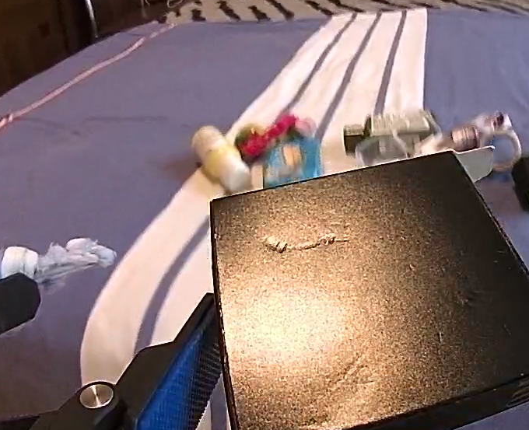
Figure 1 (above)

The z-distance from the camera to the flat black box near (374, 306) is 9.8 centimetres.
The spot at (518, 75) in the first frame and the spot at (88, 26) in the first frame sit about 159.9 centimetres from each other.
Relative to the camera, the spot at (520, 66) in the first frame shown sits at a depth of 56.4 centimetres.
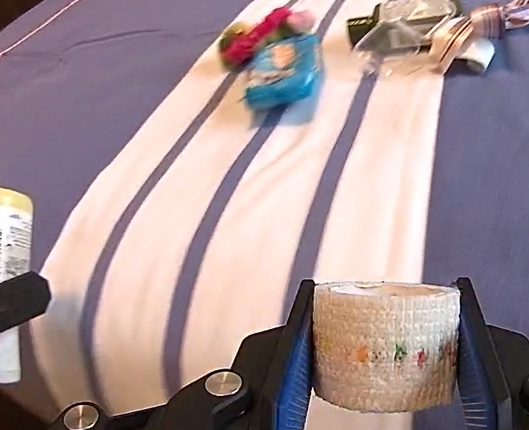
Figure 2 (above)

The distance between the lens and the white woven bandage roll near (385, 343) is 8.9 centimetres.
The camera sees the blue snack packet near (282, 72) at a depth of 29.6 centimetres.
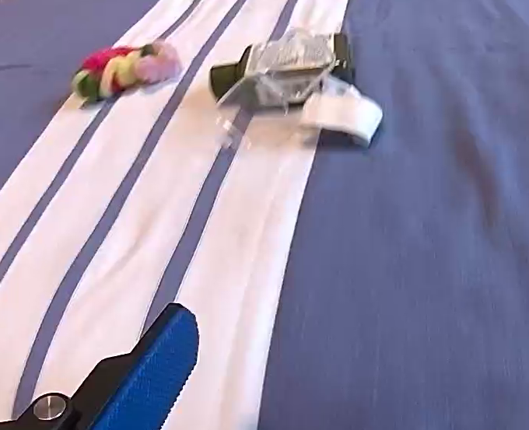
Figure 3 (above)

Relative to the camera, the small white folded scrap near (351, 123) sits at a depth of 22.0 centimetres.
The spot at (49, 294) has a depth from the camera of 20.7 centimetres.
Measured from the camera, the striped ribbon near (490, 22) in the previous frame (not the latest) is 24.9 centimetres away.
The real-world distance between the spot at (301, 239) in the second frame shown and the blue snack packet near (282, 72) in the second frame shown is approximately 13.5 centimetres.
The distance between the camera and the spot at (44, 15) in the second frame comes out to 68.9 centimetres.
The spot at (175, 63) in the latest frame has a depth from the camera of 32.4 centimetres.
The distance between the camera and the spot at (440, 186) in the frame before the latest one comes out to 20.1 centimetres.
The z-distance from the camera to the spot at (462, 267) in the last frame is 16.8 centimetres.
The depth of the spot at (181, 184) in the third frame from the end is 42.1 centimetres.
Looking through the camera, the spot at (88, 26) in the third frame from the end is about 165.2 centimetres away.
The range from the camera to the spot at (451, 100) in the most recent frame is 24.2 centimetres.
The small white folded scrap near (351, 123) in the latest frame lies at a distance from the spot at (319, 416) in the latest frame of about 13.4 centimetres.
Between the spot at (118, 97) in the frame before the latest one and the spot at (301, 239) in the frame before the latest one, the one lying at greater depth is the spot at (118, 97) in the frame before the latest one.
